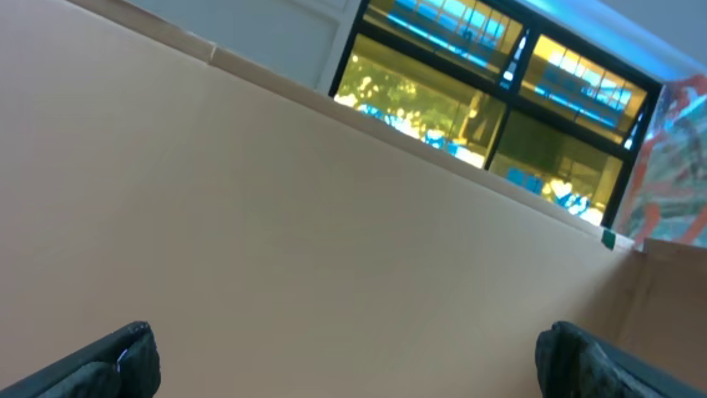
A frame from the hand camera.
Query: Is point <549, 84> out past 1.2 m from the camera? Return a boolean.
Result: True
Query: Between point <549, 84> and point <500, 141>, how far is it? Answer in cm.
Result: Approx. 55.7 cm.
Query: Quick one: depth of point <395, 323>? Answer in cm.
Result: Approx. 81.3 cm.
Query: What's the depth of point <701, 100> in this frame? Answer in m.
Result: Approx. 2.825 m.
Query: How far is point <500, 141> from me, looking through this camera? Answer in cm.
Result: Approx. 290.2 cm.
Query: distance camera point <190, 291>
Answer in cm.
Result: Approx. 67.4 cm.
